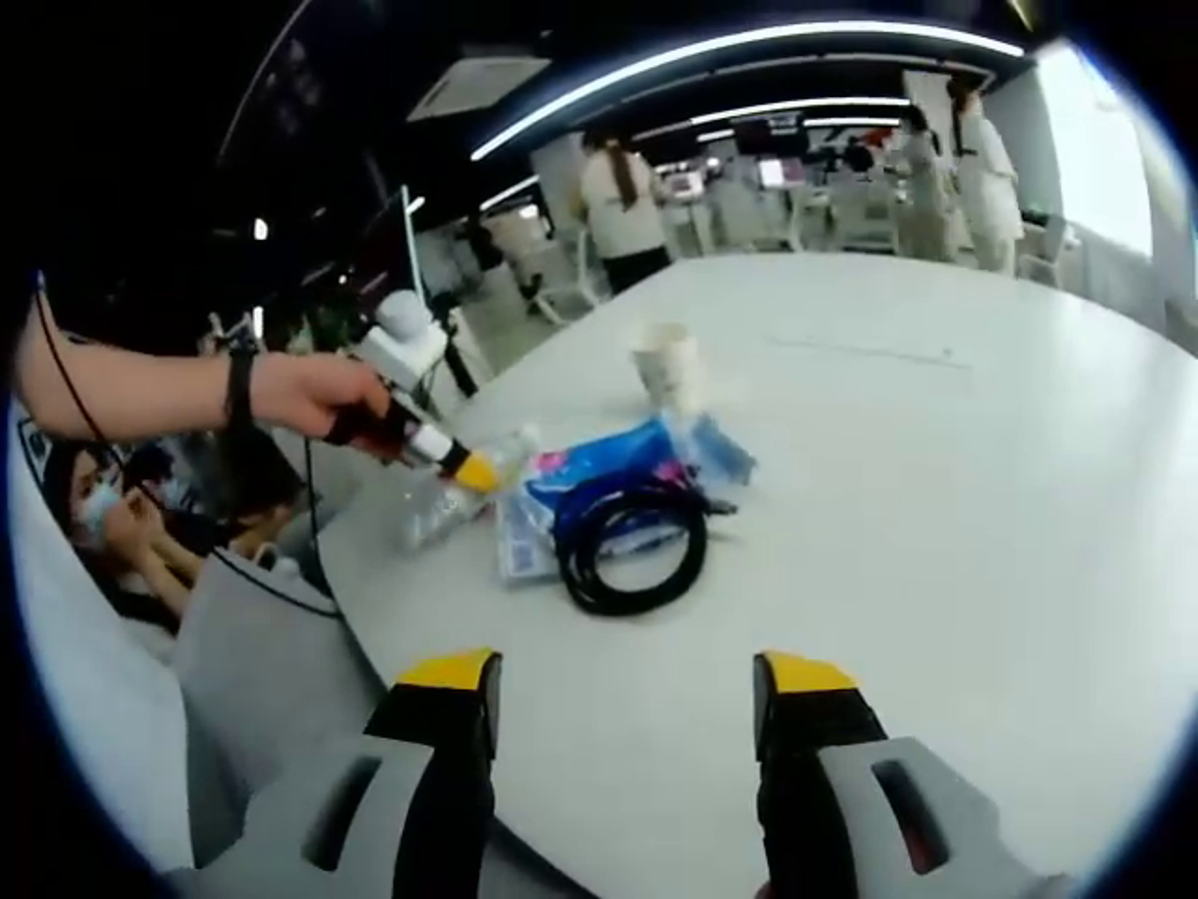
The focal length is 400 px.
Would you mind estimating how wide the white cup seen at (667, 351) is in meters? 0.060 m.
